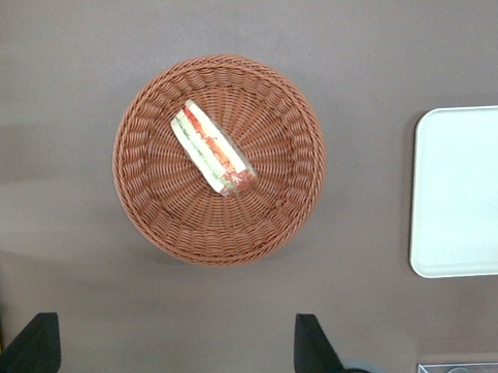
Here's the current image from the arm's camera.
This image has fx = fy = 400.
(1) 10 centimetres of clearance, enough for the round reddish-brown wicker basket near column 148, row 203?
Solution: No.
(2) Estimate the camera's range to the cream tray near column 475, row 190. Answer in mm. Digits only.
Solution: 610
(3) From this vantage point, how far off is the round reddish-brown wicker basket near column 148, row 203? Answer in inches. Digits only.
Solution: 23.4
